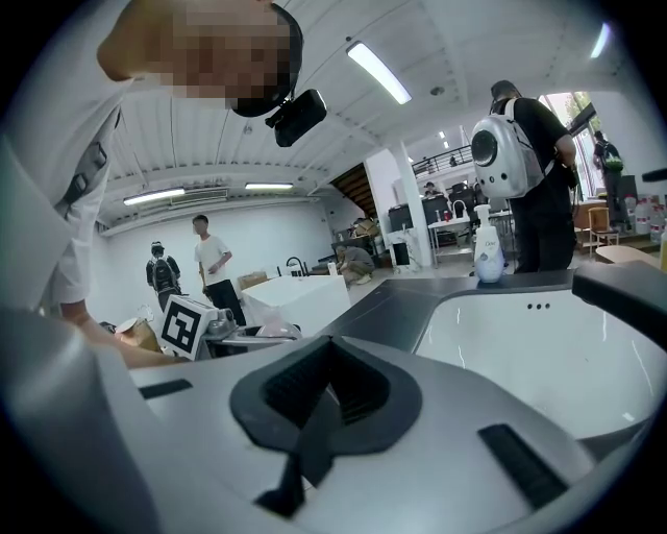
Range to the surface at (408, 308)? 29.9 cm
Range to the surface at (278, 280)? 224.4 cm
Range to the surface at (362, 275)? 294.3 cm
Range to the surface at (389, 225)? 352.7 cm
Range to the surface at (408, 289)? 38.1 cm
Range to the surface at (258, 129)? 180.9 cm
